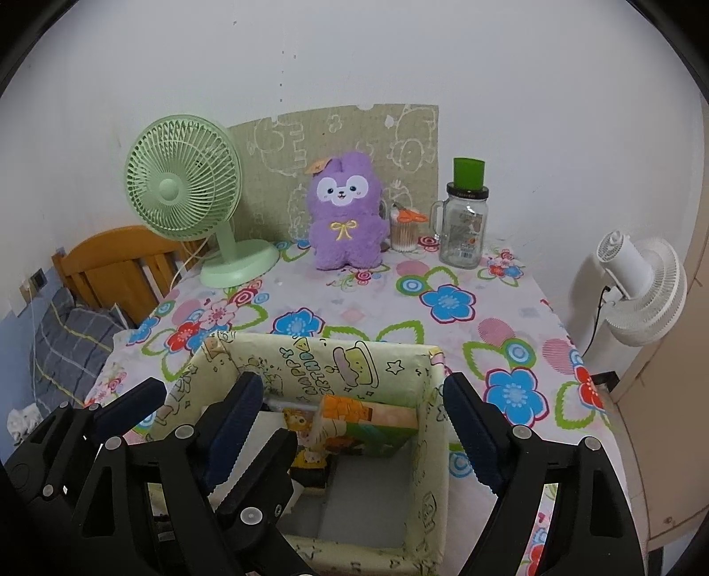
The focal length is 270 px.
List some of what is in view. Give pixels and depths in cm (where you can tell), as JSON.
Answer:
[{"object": "white fan", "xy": [638, 293]}, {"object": "yellow cartoon-print box", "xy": [310, 359], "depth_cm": 21.7}, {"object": "cotton swab cup", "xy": [405, 231], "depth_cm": 49.7}, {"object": "green desk fan", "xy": [190, 195], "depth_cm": 33.5}, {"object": "purple plush toy", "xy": [345, 217], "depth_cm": 44.9}]

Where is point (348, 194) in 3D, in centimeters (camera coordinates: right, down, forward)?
(-0.7, -19.1, 45.1)

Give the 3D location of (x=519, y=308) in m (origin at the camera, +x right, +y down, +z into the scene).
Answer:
(0.256, 0.007, 0.363)

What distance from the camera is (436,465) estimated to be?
0.127 meters

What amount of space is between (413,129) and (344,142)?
0.466 ft

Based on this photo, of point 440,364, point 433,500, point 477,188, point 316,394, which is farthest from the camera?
point 477,188

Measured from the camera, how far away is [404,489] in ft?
0.618

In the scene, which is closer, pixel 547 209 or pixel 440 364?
pixel 440 364

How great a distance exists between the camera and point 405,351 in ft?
0.646

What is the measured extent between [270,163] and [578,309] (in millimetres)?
964

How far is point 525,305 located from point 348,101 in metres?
0.487

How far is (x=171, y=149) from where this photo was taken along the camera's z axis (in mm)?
287

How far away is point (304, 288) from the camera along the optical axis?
450 millimetres

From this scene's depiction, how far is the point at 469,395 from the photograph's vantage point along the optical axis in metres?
0.090

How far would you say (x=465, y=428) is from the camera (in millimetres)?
82

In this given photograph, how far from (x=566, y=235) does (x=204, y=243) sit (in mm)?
926

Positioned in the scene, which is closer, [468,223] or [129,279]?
[468,223]

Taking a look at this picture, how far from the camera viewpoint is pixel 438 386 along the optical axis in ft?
0.546
